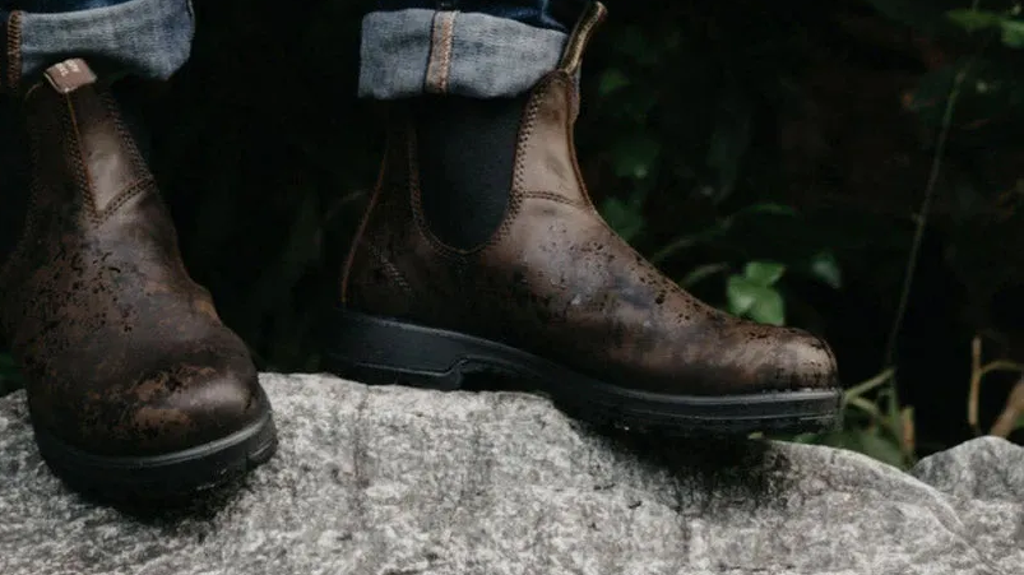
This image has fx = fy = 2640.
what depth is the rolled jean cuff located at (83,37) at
~143 cm
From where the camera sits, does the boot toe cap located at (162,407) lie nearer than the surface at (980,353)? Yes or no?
yes
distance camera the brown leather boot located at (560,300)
~145 cm
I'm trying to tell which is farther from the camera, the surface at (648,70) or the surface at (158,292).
the surface at (648,70)
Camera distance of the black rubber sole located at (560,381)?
~147 cm
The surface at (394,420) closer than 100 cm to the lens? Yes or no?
no
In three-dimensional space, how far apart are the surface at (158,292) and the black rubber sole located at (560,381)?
~23 cm
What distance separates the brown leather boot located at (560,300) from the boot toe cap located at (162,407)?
~24 cm
